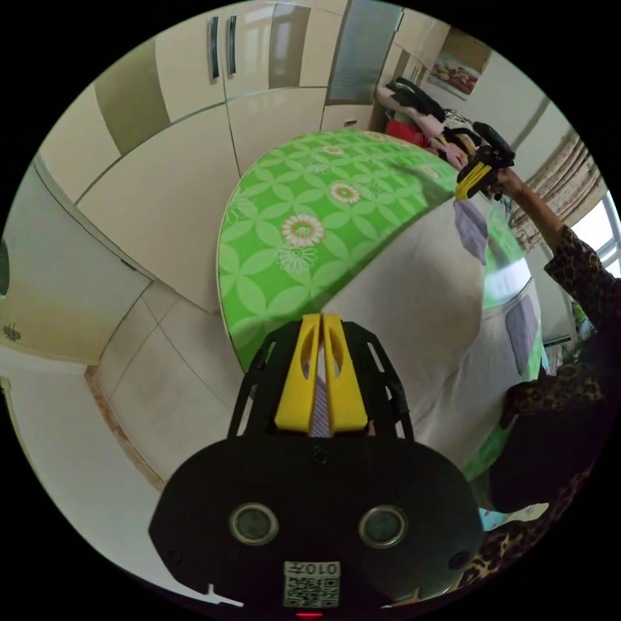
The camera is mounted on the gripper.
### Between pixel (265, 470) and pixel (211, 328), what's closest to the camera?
pixel (265, 470)

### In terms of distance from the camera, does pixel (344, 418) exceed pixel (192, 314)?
no

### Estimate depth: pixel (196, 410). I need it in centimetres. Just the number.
98.6

